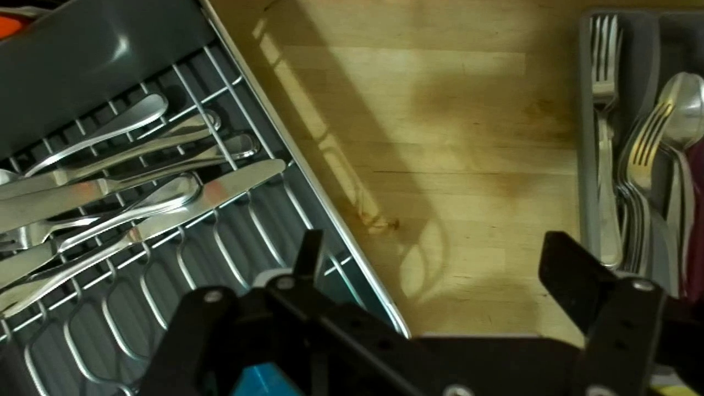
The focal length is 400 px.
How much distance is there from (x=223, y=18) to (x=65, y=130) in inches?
6.79

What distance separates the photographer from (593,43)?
1.109ft

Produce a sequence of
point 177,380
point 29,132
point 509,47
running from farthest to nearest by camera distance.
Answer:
point 509,47
point 29,132
point 177,380

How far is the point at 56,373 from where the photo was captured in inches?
12.90

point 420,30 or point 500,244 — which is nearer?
point 500,244

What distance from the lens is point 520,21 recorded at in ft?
1.254

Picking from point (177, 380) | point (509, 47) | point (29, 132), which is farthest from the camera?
point (509, 47)

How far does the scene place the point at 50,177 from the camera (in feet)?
0.946

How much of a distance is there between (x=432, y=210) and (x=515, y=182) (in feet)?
0.259

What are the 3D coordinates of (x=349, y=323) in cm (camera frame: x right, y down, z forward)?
(-0.1, 2.8, 9.0)

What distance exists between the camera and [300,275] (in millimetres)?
121

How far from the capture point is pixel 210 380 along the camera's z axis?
0.084 meters

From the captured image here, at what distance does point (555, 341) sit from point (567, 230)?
29.8cm

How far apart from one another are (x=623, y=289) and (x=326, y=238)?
0.777 feet

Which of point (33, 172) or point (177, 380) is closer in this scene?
point (177, 380)

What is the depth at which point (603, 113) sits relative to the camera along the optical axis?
1.096ft

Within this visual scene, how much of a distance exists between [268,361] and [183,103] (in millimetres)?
283

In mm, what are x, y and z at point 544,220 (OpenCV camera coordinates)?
(168, 19, 358)

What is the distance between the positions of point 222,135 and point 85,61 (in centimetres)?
10.5

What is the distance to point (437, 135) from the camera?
0.371m

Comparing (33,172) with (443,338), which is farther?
(33,172)

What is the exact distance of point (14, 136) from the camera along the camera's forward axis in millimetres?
313

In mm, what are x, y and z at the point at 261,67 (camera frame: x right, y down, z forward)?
(-89, -126, 384)
